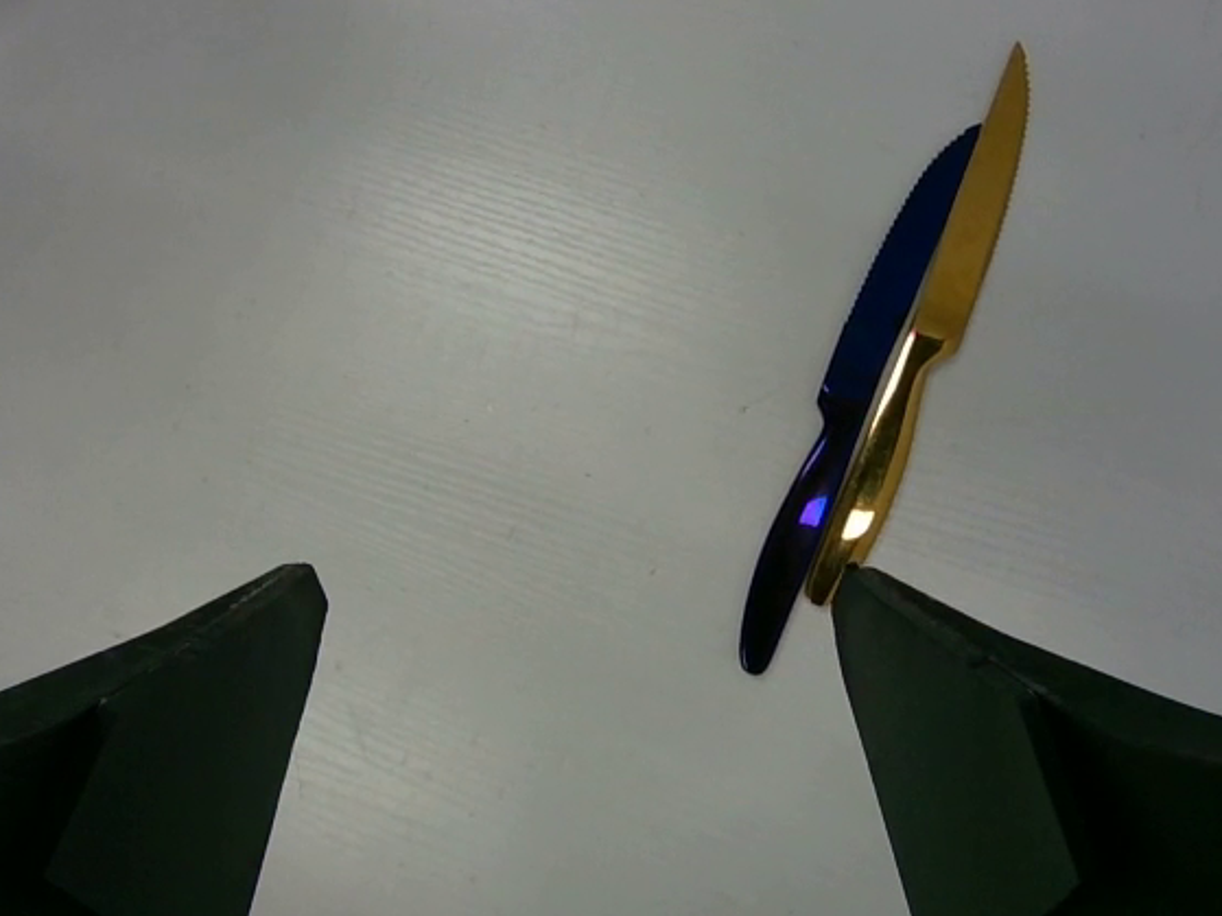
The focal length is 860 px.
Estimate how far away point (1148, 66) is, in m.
0.305
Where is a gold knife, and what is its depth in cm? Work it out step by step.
Pixel: (960, 261)
Opposite edges: (829, 597), (1029, 85)
Span in pixels = √((1029 − 829)² + (597 − 85)²) = 550 px
Actual span ≈ 19.9 cm
Distance = focal length × actual span / span in pixels = 860 × 19.9 / 550 = 31.1 cm
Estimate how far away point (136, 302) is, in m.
0.353
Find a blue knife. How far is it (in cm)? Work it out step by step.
Pixel: (888, 294)
Opposite edges: (742, 665), (942, 152)
Span in pixels = √((942 − 742)² + (665 − 152)²) = 551 px
Actual span ≈ 20.0 cm
Distance = focal length × actual span / span in pixels = 860 × 20.0 / 551 = 31.2 cm
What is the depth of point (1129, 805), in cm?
6.9
